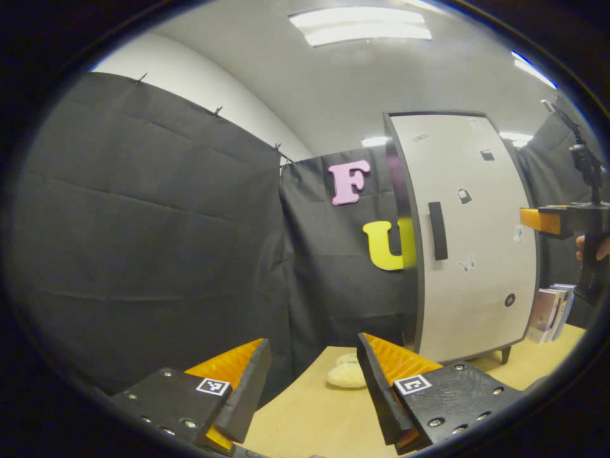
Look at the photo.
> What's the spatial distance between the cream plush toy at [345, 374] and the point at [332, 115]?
294.8 cm.
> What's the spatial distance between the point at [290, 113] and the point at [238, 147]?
170.4 cm.
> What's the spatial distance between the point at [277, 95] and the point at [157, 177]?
209.0 cm.
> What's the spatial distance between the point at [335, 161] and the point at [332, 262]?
85.4 cm.
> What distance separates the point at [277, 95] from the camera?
195.4 cm.
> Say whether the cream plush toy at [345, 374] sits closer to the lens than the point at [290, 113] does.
Yes.
